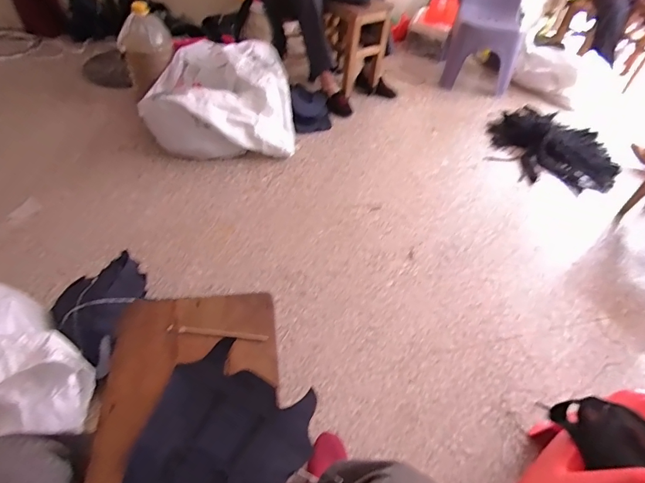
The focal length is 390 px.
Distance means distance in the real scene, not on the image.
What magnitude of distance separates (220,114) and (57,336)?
0.885 meters

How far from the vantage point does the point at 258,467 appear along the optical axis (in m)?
0.472

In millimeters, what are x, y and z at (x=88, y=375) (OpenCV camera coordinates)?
(-469, 268, 787)

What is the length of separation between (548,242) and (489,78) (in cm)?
131.4

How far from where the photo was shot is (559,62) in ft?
6.445

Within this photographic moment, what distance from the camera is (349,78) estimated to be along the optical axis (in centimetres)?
182.9

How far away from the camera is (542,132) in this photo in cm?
167.0

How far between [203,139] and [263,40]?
0.506m

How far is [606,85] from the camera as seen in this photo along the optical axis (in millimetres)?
2056

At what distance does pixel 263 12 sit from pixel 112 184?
34.98 inches

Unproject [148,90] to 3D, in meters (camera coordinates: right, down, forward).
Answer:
(-0.664, -0.575, 1.498)

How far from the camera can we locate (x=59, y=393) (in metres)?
0.724

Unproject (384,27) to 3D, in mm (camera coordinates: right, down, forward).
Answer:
(269, -924, 1696)

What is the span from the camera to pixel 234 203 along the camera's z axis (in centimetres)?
132.9

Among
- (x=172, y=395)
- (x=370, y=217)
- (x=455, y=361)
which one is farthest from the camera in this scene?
(x=370, y=217)

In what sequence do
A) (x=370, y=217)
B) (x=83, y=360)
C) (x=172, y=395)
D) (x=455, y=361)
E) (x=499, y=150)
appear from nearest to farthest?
(x=172, y=395)
(x=83, y=360)
(x=455, y=361)
(x=370, y=217)
(x=499, y=150)

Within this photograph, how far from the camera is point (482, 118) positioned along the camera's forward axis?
1.880 m

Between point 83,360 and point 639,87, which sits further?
point 639,87

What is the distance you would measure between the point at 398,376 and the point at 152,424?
0.659 meters

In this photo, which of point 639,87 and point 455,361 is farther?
point 639,87

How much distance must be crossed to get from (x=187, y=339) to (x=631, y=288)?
1.334 meters

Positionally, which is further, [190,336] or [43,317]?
[43,317]

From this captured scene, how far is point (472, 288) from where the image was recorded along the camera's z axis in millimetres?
1186
